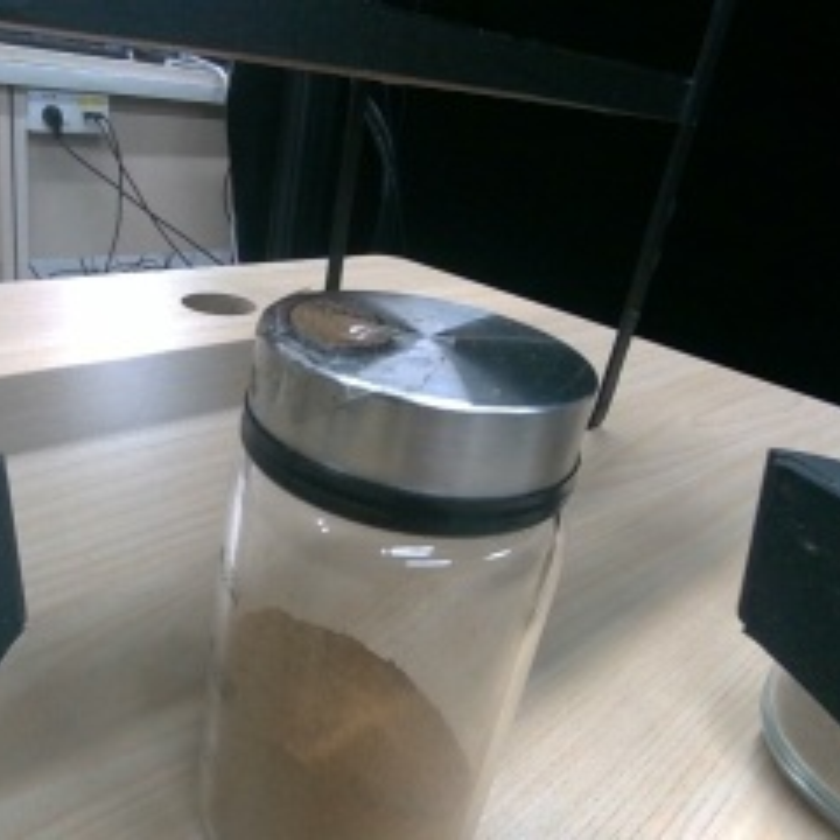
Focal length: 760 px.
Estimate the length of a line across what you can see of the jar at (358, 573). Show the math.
Actual size ≈ 6.5 cm
Edge pixels: (224, 551), (549, 606)
Size in the image = √((549 − 224)² + (606 − 551)²) = 330 px
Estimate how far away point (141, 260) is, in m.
1.794
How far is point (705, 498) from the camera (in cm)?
38.2
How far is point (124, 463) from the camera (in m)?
0.342
